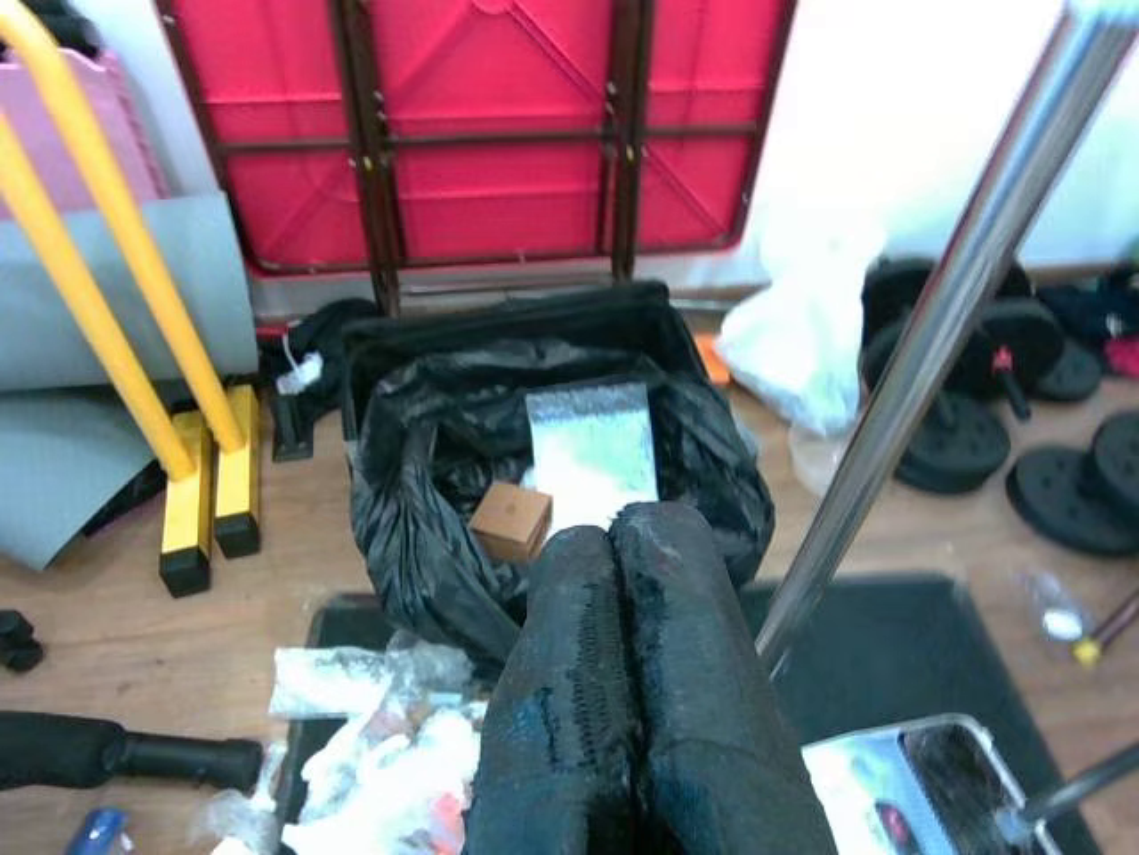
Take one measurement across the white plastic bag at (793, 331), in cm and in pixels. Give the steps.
True span ≈ 32.9 cm
Edges: (781, 415), (810, 216)
Span in the image = √((810 - 781)² + (415 - 216)²) = 201 px
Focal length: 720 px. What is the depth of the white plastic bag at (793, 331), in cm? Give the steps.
Distance = focal length · true span / span in the image = 720 · 32.9 / 201 = 117.9 cm
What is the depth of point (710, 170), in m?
1.13
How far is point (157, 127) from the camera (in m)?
1.00
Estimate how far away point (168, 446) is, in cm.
98.4
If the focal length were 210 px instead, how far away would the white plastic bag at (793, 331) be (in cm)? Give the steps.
Distance = focal length · true span / span in the image = 210 · 32.9 / 201 = 34.4 cm
